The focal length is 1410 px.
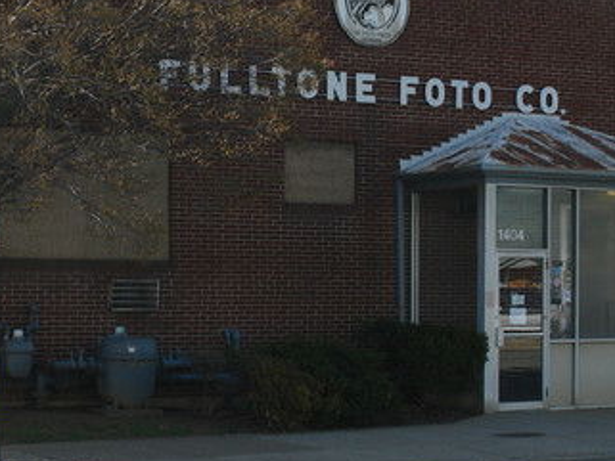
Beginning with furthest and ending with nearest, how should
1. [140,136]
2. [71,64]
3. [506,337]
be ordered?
[506,337] > [140,136] > [71,64]

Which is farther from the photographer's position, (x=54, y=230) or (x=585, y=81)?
(x=585, y=81)

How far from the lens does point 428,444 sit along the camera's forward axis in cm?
1604

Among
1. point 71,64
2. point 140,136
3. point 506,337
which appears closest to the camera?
point 71,64

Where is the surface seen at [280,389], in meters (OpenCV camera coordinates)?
(-0.33, 1.89, 16.94)

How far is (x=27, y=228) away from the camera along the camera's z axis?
58.9 ft

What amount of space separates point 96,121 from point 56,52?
390cm

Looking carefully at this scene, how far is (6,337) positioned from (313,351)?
392 centimetres

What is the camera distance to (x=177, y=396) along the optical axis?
1865 centimetres

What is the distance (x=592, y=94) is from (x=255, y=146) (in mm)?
7190

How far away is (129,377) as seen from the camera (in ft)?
57.9

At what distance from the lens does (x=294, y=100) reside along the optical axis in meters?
18.0

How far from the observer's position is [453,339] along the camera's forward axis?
18.9 m

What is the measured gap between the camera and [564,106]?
22099mm

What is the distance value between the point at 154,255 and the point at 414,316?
413 centimetres

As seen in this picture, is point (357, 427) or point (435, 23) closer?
point (357, 427)

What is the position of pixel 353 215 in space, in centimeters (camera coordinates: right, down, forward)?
(64, -22, 2020)

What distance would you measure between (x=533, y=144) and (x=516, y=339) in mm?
2737

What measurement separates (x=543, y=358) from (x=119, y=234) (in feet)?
20.2

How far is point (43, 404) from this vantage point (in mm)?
17791

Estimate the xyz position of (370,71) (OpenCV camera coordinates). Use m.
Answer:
(0.90, -2.29, 20.31)

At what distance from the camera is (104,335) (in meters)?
18.4
